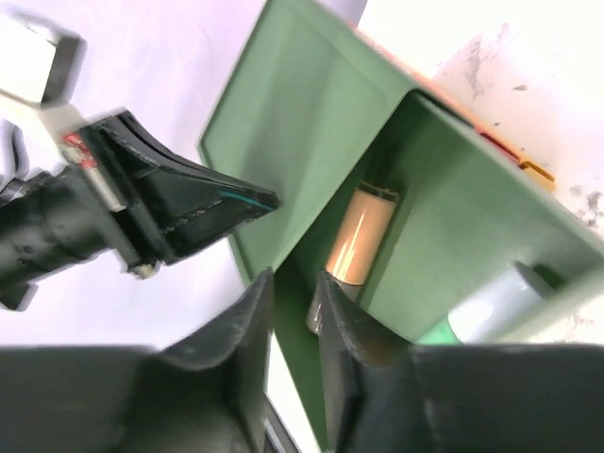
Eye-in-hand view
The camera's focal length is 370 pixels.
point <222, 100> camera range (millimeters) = 361
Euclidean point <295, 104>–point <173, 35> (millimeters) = 331
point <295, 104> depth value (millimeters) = 267
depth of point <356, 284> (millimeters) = 266
